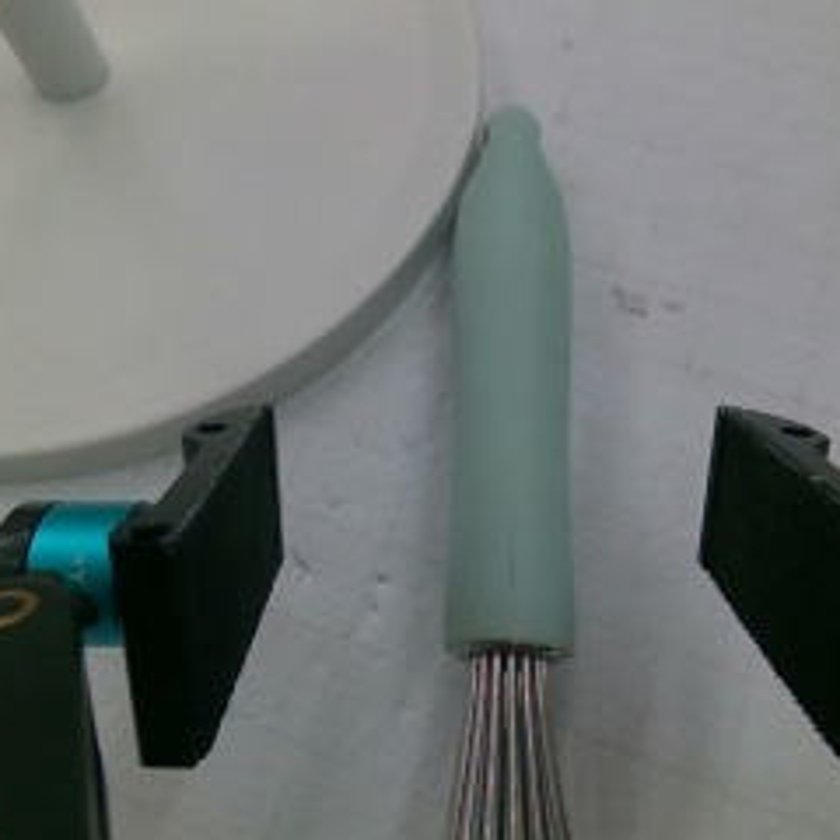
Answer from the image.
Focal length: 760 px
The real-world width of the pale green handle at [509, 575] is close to 22mm.
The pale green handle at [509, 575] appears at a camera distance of 123mm.
